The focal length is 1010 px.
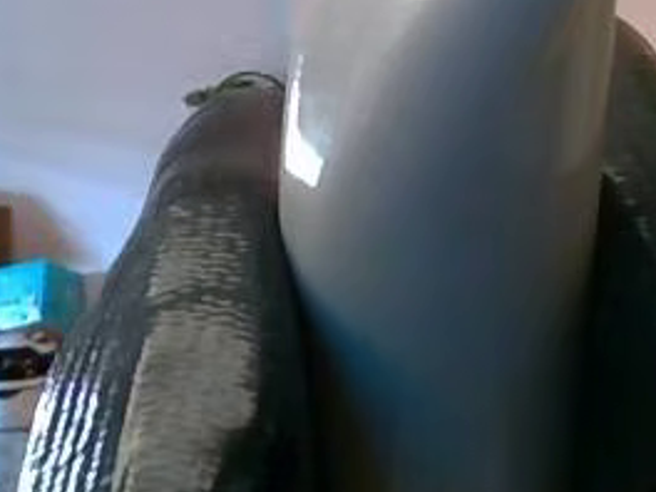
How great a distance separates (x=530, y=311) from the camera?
2.54 inches

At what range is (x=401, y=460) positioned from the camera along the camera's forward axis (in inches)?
2.77

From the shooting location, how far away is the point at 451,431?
2.68 inches

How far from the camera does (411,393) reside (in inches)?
2.64

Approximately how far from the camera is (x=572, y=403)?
0.070 meters

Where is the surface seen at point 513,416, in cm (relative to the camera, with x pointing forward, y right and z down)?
(6.8, 1.2, 1.1)

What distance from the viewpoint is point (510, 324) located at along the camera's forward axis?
0.064 meters

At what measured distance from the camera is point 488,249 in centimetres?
6.2

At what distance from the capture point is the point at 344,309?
6.6 cm

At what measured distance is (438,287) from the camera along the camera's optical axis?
63 mm

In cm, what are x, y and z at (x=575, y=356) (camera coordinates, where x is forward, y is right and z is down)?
(6.8, 1.6, 0.7)

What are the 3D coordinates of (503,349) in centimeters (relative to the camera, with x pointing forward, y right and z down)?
(6.5, 1.1, 0.6)
